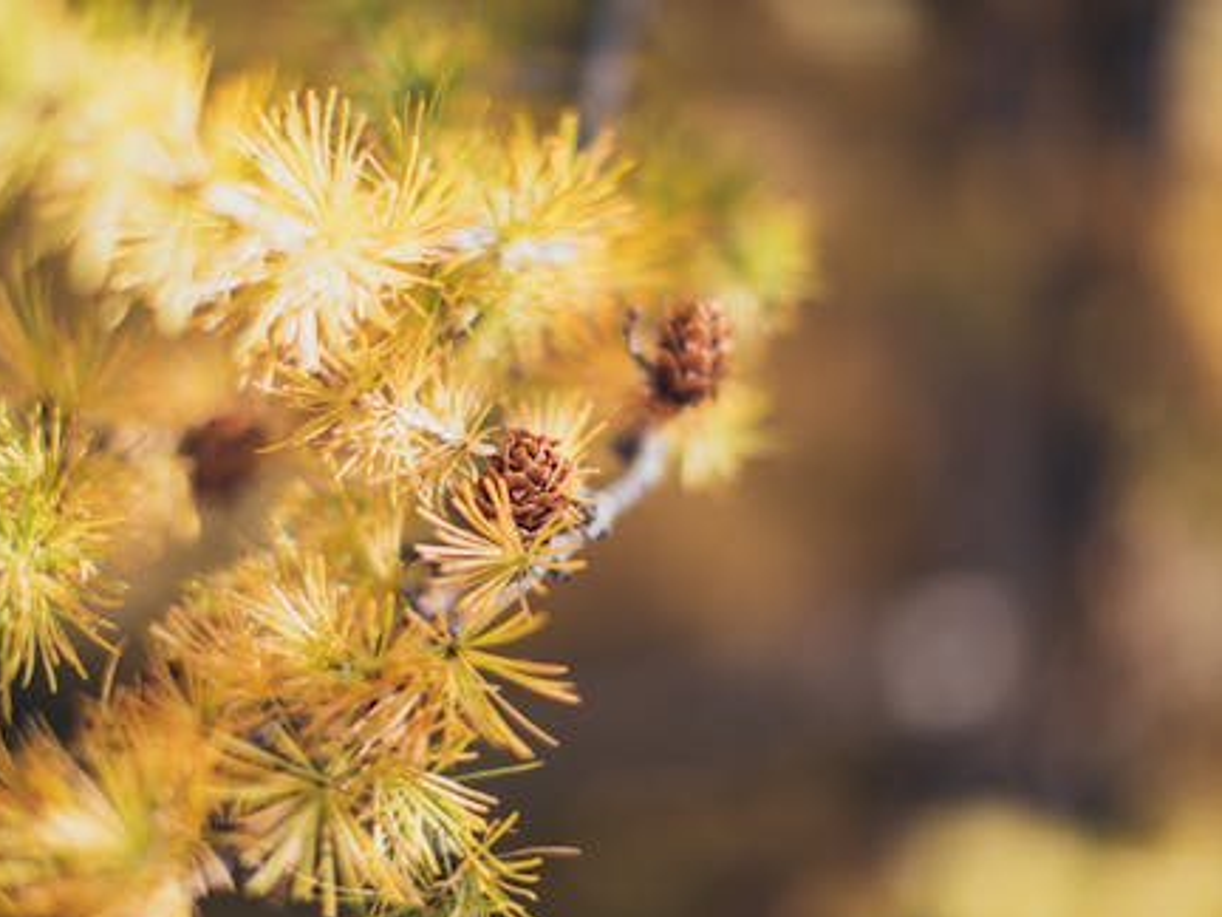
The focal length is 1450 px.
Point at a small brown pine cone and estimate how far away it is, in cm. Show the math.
Location: (691, 355)
Opposite edges: (674, 406), (711, 301)
Size in pixels = sqrt((711 - 674)**2 + (406 - 301)**2) = 111 px
Real size ~ 1.9 cm
Depth = focal length * real size / size in pixels = 1450 * 1.9 / 111 = 24.8 cm
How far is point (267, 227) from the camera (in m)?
0.23
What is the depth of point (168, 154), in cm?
25.2
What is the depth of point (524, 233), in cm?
23.4
